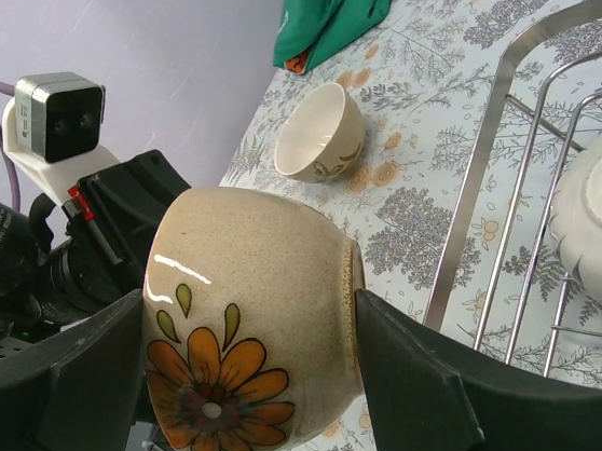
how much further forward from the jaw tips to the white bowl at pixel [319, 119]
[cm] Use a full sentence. Along the gripper's pointing direction, the white bowl at pixel [319, 119] lies ahead of the fingertips by 37 cm.
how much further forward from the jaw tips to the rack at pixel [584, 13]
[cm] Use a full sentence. Along the gripper's pointing direction, the rack at pixel [584, 13] lies ahead of the fingertips by 14 cm.
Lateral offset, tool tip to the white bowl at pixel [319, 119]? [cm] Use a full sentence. To be in line with the white bowl at pixel [319, 119], the fingertips should slide 8 cm right.
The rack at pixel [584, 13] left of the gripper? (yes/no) no
